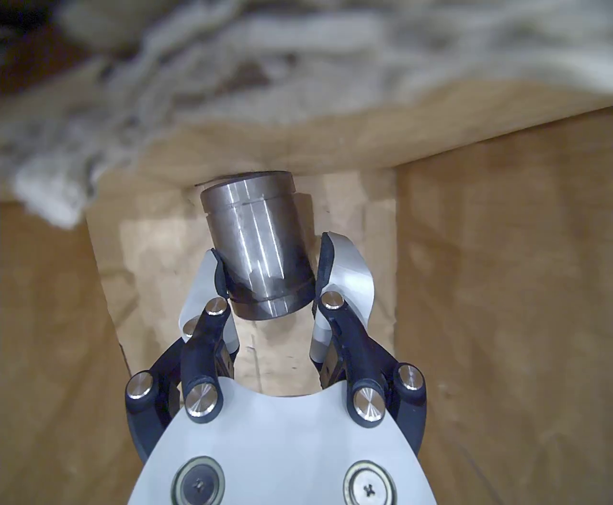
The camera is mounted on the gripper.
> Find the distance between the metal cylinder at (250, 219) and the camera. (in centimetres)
10.9 centimetres
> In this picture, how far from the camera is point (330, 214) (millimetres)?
166 millimetres
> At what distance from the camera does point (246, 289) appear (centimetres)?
11.2 centimetres
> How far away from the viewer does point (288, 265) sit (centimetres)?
11.5 centimetres
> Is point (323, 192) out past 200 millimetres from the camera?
No
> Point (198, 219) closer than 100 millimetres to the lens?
No
